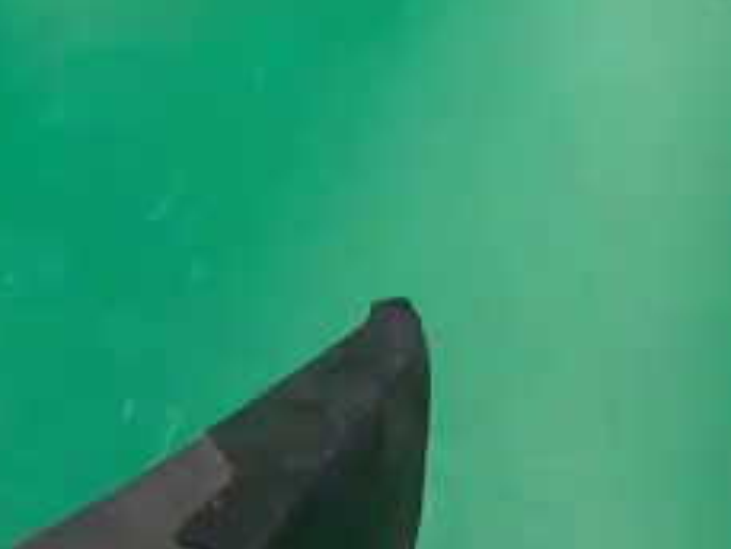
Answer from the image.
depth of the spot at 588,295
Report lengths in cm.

26.2 centimetres.

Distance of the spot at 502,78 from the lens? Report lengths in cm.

29.6 centimetres.

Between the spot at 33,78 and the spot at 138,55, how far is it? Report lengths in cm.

2.8 centimetres.

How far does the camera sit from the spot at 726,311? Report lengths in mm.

259 millimetres.

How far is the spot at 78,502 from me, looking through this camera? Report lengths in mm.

238 millimetres.

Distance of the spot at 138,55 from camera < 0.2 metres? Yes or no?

No.

